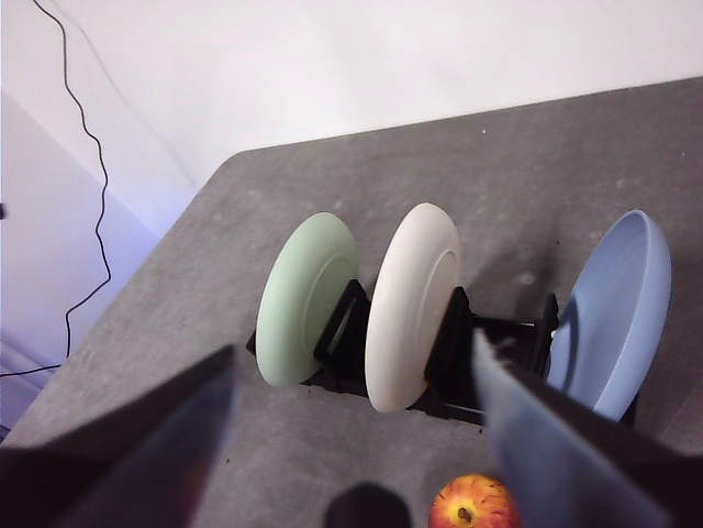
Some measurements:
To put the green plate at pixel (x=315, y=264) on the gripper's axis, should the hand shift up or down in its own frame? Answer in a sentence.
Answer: You'd move down.
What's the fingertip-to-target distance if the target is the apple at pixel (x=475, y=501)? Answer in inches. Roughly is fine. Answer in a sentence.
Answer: That's about 12 inches.
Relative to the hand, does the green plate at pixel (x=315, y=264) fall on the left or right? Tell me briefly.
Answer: Looks like left.
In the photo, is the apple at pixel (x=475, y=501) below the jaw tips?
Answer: Yes.
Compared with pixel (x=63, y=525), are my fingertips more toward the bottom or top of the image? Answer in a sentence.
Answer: The fingertips are nearer the top of the image than pixel (x=63, y=525).
